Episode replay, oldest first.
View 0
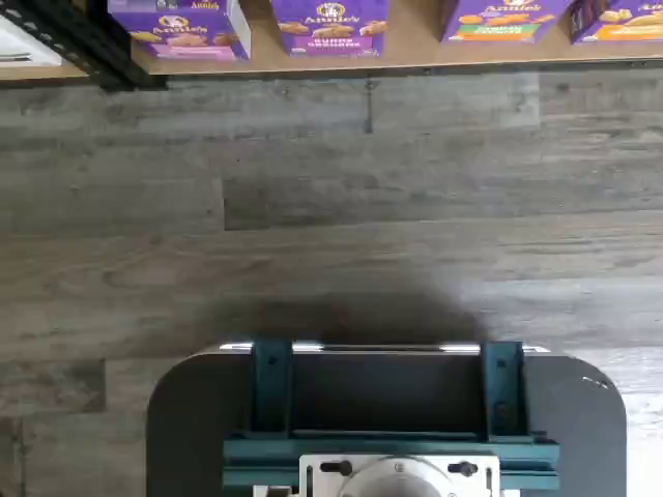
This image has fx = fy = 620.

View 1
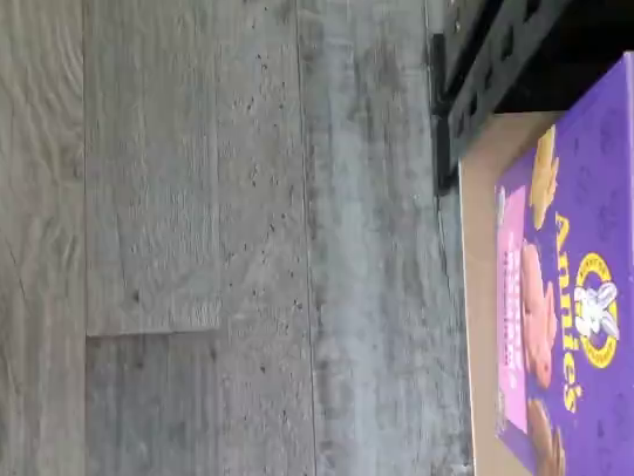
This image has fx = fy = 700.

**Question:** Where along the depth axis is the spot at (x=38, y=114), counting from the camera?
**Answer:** 47.5 centimeters

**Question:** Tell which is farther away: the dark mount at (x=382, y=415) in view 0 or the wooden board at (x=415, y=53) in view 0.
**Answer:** the wooden board

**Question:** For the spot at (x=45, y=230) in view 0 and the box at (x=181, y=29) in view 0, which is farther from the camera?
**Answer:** the spot at (x=45, y=230) in view 0

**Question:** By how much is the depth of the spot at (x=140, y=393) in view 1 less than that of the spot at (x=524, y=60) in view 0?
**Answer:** 47.2 centimeters

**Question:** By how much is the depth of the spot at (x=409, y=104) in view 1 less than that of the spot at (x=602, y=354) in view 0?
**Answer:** 51.3 centimeters

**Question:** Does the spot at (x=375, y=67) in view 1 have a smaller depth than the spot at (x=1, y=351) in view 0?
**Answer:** yep

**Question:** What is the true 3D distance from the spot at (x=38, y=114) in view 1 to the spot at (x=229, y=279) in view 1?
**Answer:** 16.7 centimeters

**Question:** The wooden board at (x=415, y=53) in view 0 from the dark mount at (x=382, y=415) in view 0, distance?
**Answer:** 53.8 centimeters

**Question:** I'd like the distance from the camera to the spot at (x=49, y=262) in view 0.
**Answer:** 100.1 centimeters

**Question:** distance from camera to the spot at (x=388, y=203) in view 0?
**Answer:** 98.6 centimeters

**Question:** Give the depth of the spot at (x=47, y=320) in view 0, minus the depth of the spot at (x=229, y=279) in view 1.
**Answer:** 54.2 centimeters

